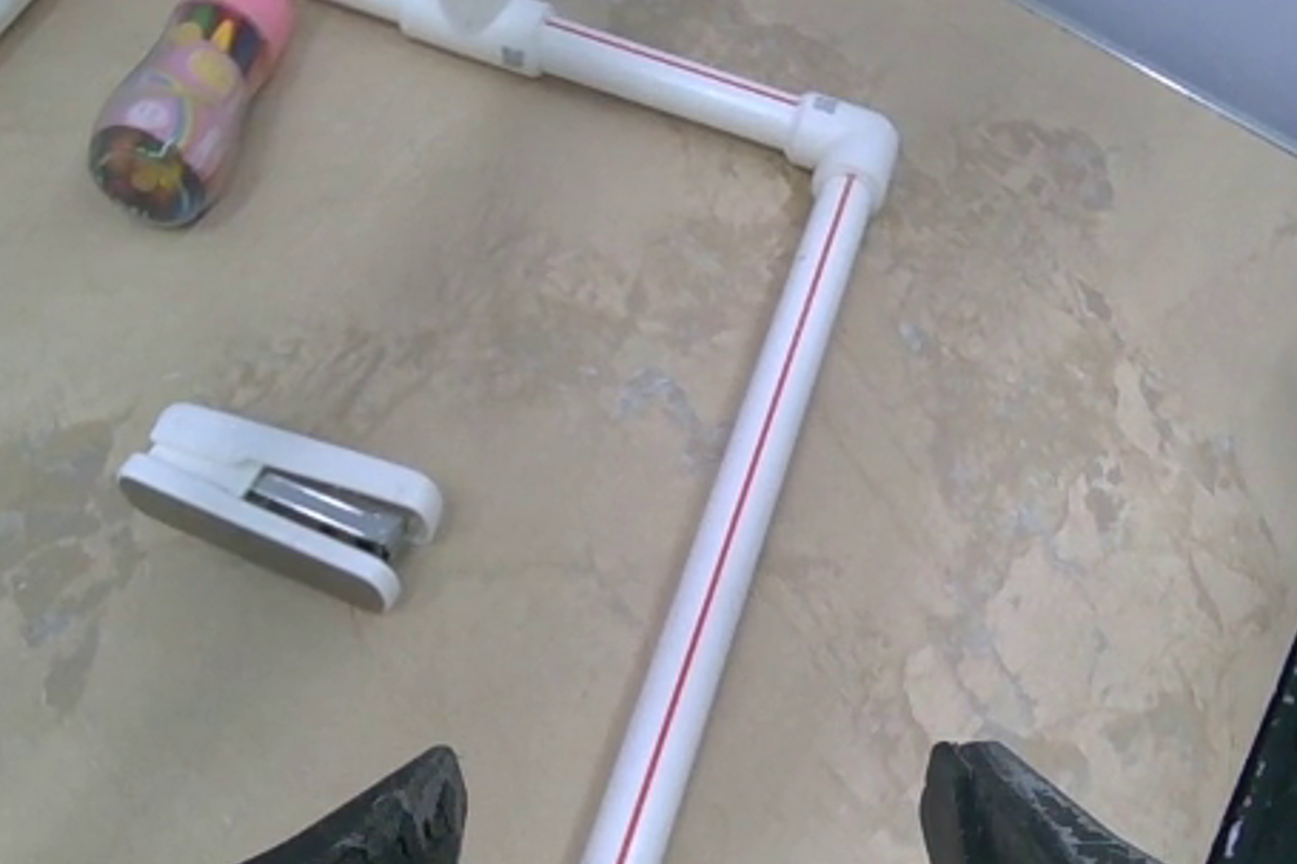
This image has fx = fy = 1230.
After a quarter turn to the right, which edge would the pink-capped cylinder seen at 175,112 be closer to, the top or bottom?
Top.
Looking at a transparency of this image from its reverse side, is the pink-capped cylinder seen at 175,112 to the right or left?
Right.
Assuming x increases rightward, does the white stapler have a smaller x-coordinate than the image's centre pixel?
Yes.
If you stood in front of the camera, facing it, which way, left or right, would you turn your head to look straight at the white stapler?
Right.
